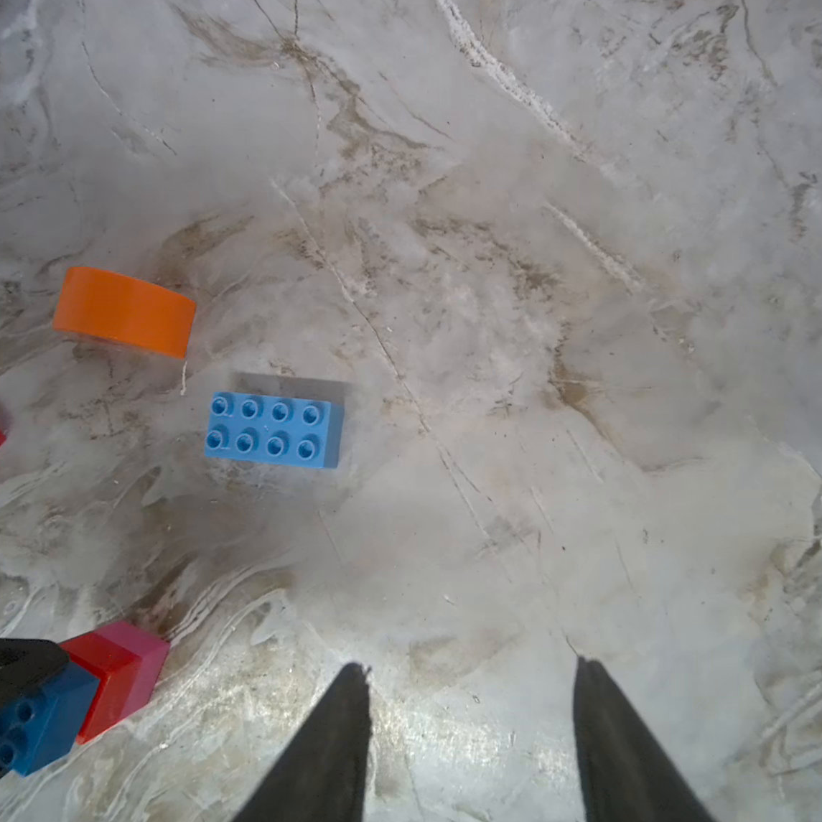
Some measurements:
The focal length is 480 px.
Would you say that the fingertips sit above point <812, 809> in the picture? yes
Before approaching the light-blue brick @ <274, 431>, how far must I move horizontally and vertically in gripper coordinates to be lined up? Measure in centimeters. left 10.3; down 3.0
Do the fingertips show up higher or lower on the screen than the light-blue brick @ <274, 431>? lower
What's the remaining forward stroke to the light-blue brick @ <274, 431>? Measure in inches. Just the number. 6.0
